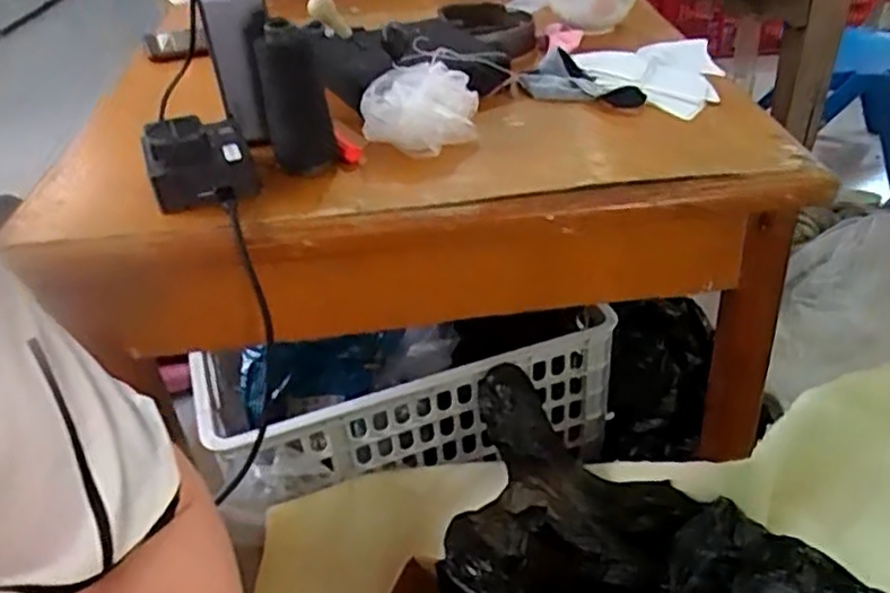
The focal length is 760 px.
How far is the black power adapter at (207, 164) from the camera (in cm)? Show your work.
Opposite edges: (146, 172), (249, 150)
Real span ~ 7.8 cm
Span in the image = sqrt((249 - 146)**2 + (172 - 150)**2) = 105 px
Depth = focal length * real span / span in the image = 760 * 7.8 / 105 = 56.5 cm
